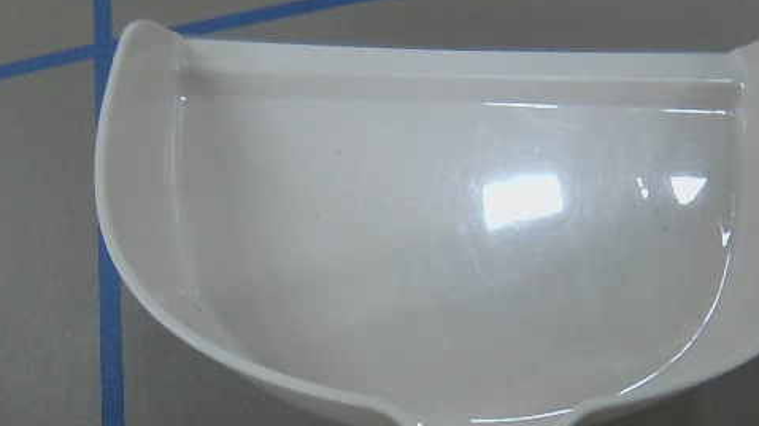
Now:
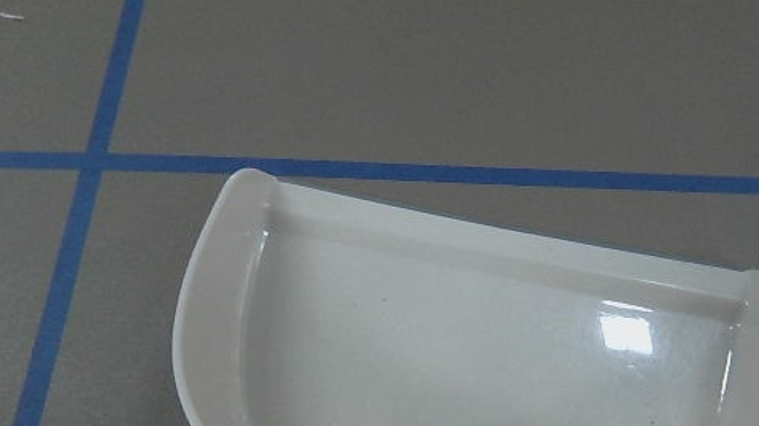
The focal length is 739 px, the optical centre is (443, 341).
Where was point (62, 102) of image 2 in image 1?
[62, 10]
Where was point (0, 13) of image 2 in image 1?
out of view
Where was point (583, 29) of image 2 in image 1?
out of view
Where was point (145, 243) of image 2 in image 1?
hidden
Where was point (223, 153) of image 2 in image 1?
[208, 15]
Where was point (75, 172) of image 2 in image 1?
[91, 63]
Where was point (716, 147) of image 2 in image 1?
out of view
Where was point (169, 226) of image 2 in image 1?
hidden
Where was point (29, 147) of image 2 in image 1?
[45, 52]
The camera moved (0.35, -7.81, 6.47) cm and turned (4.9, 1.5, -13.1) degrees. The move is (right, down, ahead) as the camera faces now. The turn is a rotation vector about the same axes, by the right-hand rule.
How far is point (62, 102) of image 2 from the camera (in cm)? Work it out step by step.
Same point in image 1: (62, 10)
Lens distortion: small
With the camera's turn undone = (62, 10) rotated by (-4.9, -1.5, 13.1) degrees = (129, 3)
Parallax in y = 3 - 102 = -99 px
Pixels from centre = 3 - 341 = -338 px
Depth = (focal length × move down - pixels from centre × move ahead) / parallax = (739 × (-7.81) - (-338) × 6.47) / (-99) = (-5771.59 - (-2186.86)) / (-99) = -3584.73 / (-99) = 36.2 cm
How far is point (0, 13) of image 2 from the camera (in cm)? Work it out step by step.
Same point in image 1: out of view, so can't triangulate
Depth by eye ≈ 38.0 cm
